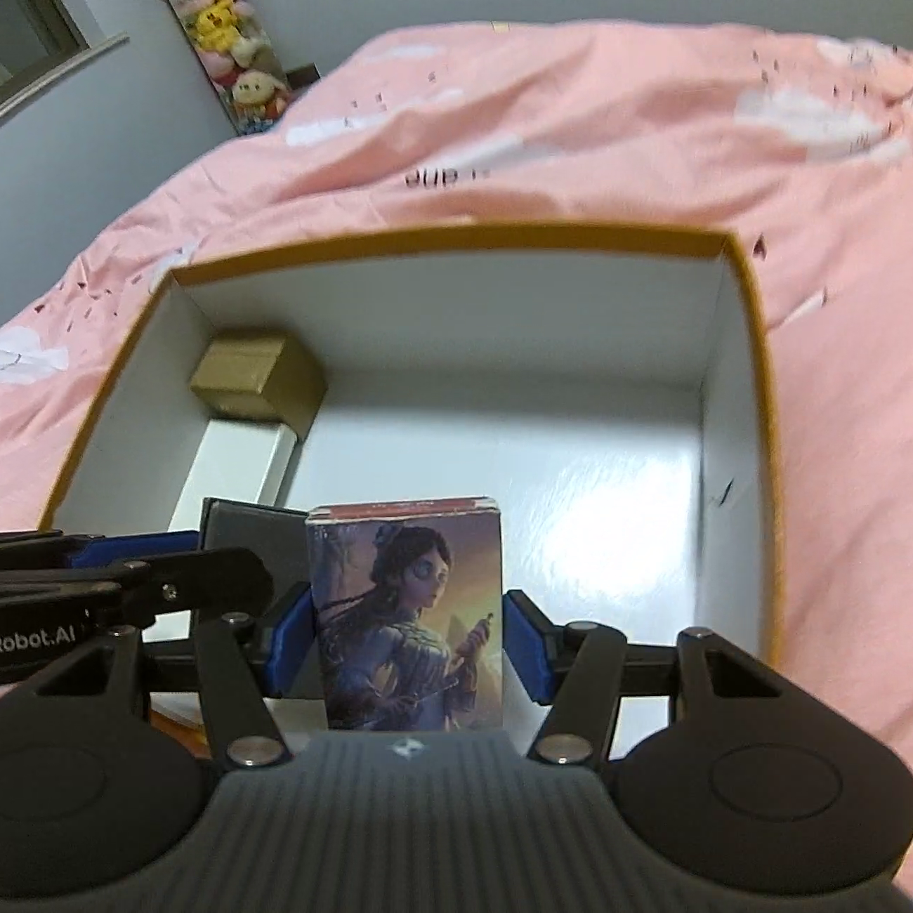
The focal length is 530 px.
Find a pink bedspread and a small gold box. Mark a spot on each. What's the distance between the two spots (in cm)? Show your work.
Pink bedspread: pixel (636, 102), depth ≈ 35.7 cm
Small gold box: pixel (262, 375), depth ≈ 28.4 cm
Difference across the image ≈ 40.1 cm
Depth difference = 35.7 - 28.4 = 7.3 cm
Distance = √(difference across the image² + depth difference²) = √(40.1² + 7.3²) = 40.8 cm
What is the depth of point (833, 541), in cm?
14.4
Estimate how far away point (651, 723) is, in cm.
19.2
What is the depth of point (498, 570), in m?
0.139
